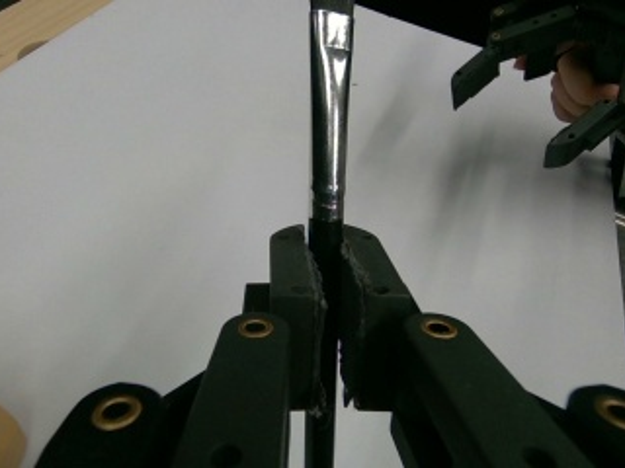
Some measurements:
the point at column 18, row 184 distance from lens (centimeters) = 27
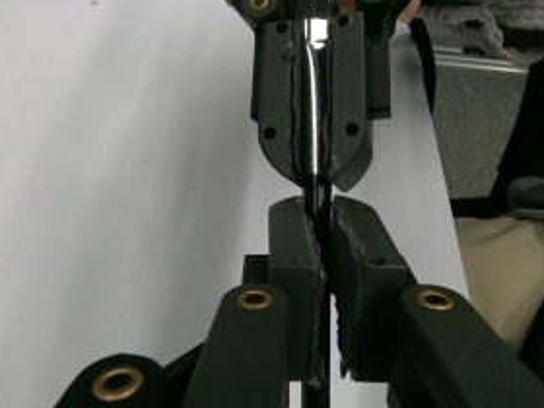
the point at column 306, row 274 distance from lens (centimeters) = 7
